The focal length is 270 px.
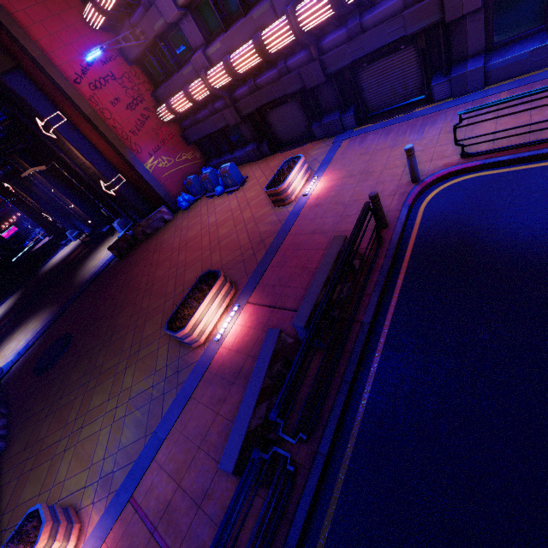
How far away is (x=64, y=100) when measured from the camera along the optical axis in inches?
532

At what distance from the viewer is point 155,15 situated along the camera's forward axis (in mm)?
12109

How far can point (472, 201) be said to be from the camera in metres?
6.54

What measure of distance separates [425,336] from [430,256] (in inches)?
78.6

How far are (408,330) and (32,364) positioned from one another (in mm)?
16203

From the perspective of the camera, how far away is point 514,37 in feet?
27.4

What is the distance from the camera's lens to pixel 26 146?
58.4 feet

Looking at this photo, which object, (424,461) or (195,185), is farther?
(195,185)

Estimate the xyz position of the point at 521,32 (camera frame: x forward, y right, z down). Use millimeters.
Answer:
(8281, 7466, -7285)

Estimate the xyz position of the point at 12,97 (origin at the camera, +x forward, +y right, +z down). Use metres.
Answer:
(13.94, -13.31, -8.99)

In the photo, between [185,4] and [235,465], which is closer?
[235,465]

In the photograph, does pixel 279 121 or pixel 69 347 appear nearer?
pixel 69 347

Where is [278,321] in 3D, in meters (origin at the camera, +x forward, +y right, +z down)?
(6.87, 0.12, 1.19)

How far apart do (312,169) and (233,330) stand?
25.0 feet

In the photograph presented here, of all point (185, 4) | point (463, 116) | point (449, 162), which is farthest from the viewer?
point (185, 4)

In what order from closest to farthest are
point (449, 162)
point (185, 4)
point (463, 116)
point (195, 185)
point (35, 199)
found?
point (449, 162)
point (463, 116)
point (185, 4)
point (195, 185)
point (35, 199)

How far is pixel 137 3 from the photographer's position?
12398 mm

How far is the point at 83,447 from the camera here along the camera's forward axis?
24.4 ft

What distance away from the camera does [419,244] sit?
6488 millimetres

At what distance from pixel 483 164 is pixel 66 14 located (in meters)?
18.4

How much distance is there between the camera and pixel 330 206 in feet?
29.6

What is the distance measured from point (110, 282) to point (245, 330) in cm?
1110

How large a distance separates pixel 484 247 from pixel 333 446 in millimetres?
4904
